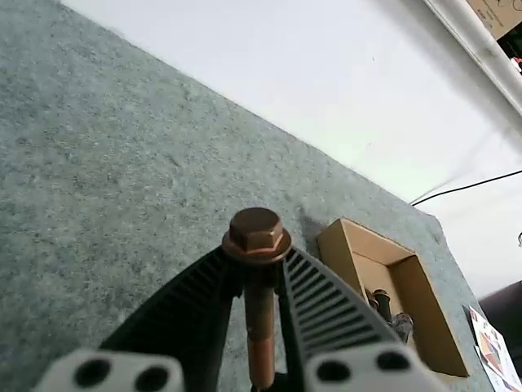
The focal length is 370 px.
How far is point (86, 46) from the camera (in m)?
0.360
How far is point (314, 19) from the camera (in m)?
0.430
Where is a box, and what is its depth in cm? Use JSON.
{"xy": [367, 260], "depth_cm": 46.4}
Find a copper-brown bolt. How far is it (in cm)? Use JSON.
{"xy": [256, 240], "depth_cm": 11.5}
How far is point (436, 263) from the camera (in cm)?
62.6
